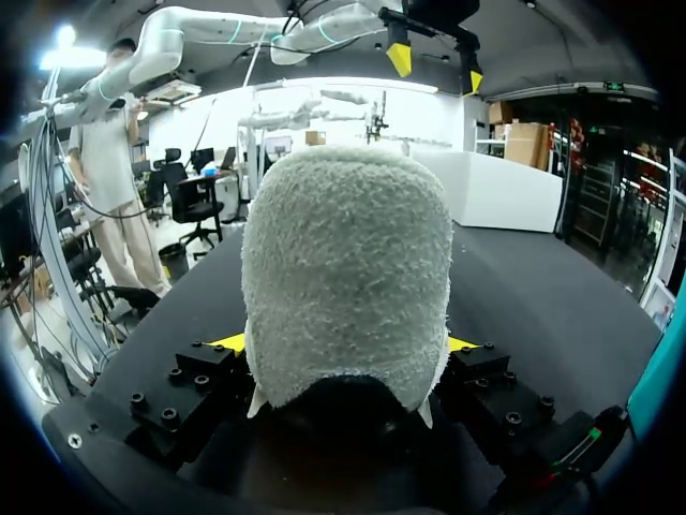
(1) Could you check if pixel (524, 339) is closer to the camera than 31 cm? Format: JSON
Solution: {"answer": true}
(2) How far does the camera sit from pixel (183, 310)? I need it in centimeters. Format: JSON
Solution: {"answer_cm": 16.3}
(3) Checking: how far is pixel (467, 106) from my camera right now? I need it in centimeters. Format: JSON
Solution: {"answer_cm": 362.7}
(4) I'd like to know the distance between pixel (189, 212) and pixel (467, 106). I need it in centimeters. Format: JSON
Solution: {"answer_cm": 533.2}
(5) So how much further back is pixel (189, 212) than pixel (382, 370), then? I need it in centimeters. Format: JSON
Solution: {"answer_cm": 173.5}
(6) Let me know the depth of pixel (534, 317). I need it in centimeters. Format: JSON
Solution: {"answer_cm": 15.3}
